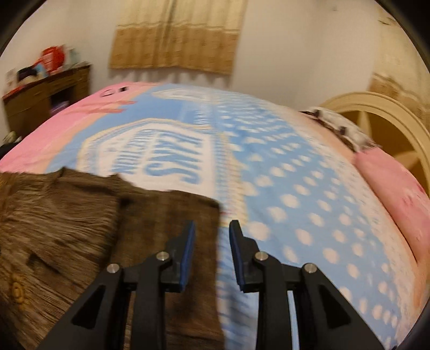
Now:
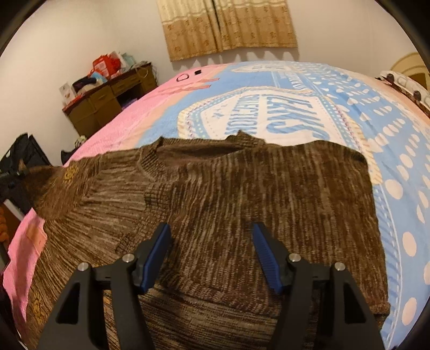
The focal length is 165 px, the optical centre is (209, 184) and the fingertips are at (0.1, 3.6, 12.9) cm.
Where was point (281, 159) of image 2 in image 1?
[137, 205]
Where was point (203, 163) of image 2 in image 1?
[84, 199]
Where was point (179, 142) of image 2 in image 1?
[75, 175]
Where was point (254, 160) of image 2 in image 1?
[118, 203]
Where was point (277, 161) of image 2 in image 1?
[134, 206]
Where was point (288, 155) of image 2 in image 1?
[144, 202]
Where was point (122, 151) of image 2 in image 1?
[34, 174]
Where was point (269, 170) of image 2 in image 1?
[126, 213]
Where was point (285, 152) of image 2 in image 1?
[142, 198]
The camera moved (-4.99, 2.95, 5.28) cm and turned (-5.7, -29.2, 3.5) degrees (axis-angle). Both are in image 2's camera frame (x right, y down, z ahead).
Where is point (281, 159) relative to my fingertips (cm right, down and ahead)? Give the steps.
Match in image 1: (137, 205)
Lens distortion: too large to triangulate
Depth ≈ 13.6 cm
Right of the camera ≈ 6.4 cm
Down from the camera ≈ -2.2 cm
Offset = (right, down, depth) - fingertips = (6.4, -2.2, 13.6) - (0.1, 3.6, 12.9) = (6.3, -5.8, 0.7) cm
Would closing now pinch that exact spot? no
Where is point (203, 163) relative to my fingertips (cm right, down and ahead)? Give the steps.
Match in image 1: (84, 199)
Lens distortion: too large to triangulate
Depth ≈ 16.4 cm
Right of the camera = (x - centre x) * depth / focal length = (203 - 209) * 16.4 / 165 = -0.6 cm
Down from the camera = (y - centre y) * depth / focal length = (163 - 184) * 16.4 / 165 = -2.1 cm
Offset = (right, down, depth) - fingertips = (-0.6, -2.1, 16.4) - (0.1, 3.6, 12.9) = (-0.7, -5.7, 3.5) cm
Would closing now pinch that exact spot? no
